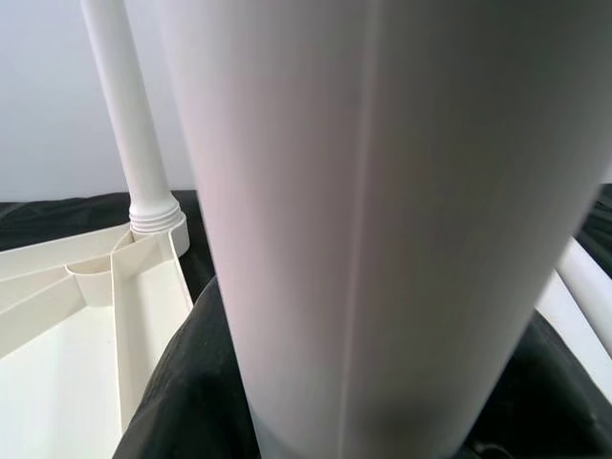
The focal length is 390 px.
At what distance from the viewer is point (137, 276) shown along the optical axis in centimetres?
43.9

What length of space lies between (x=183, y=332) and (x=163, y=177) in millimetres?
430

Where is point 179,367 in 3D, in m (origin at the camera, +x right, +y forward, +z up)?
(-0.020, 0.061, -0.023)

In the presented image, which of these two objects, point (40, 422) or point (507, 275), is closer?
point (507, 275)

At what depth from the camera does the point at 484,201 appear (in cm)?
4.6

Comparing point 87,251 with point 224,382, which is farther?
point 87,251

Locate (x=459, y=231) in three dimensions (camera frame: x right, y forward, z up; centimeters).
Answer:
(1.9, 4.8, -0.1)

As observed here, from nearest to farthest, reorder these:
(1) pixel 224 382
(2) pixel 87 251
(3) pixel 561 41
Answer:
1. (3) pixel 561 41
2. (1) pixel 224 382
3. (2) pixel 87 251

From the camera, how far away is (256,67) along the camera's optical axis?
43 mm

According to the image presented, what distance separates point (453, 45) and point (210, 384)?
5.7 cm

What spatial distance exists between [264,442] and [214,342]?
1.9 cm

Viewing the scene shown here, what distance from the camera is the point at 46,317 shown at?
0.367 metres

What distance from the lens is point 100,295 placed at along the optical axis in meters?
0.399

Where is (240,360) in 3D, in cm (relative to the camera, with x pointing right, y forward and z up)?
(-1.1, 6.3, -2.2)

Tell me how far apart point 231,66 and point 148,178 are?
44.3 centimetres

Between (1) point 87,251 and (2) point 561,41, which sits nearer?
(2) point 561,41

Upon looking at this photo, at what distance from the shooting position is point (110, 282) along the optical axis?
402 mm

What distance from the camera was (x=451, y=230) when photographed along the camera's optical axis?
0.048m

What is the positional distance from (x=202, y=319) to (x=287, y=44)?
0.047m

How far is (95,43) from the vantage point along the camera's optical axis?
376 millimetres

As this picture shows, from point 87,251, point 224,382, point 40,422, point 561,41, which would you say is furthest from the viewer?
point 87,251

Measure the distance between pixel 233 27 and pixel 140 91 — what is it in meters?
0.424

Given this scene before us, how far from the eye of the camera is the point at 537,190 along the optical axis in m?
0.047
